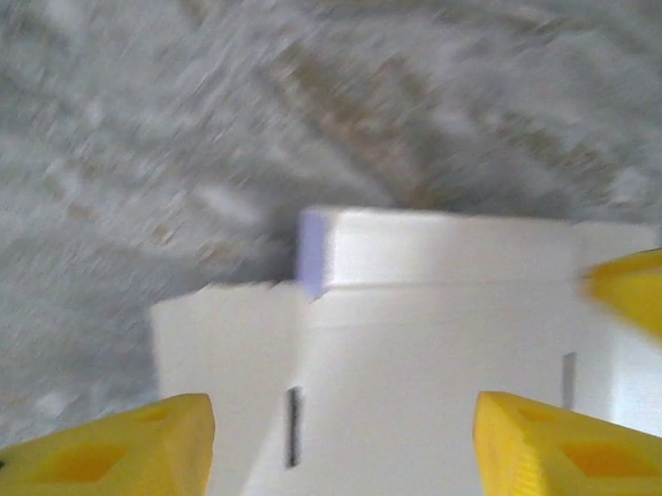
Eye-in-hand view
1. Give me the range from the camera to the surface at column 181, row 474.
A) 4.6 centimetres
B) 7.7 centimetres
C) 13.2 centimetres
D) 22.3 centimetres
B
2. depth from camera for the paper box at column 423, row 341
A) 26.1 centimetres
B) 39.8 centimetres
A
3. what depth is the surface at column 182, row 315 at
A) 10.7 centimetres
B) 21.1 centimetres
B
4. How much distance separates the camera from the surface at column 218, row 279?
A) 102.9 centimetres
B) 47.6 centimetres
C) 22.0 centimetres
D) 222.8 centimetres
C
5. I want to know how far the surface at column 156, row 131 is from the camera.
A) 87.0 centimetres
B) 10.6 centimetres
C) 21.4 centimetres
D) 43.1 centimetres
C
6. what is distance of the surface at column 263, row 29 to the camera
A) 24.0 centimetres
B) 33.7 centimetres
A
